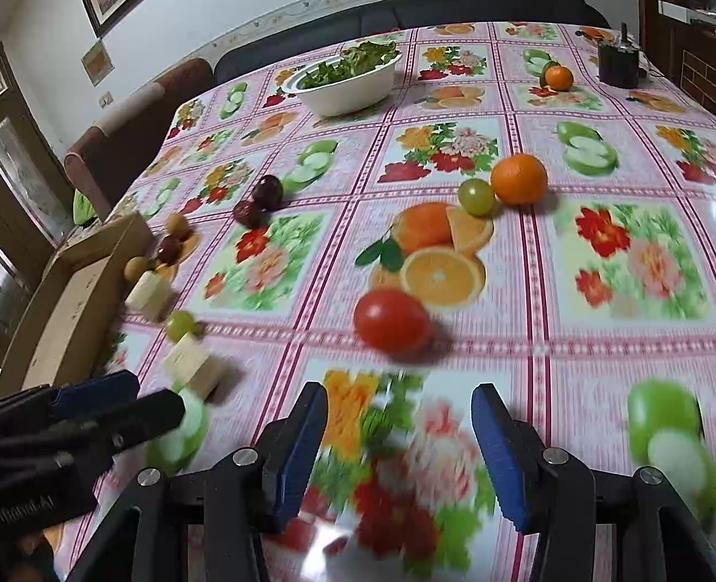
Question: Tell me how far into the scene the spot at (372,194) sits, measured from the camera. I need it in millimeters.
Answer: Its depth is about 254 mm.

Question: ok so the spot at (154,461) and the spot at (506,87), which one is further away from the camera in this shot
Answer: The more distant is the spot at (506,87).

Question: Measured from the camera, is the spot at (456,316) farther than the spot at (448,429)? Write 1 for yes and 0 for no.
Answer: 1

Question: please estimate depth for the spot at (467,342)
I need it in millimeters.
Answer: Close to 153 mm.

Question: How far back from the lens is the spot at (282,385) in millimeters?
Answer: The camera is 170 mm from the spot at (282,385).

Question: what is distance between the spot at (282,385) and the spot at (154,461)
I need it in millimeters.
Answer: Looks like 98 mm.

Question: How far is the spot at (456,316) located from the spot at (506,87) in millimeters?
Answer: Estimated: 330 mm.

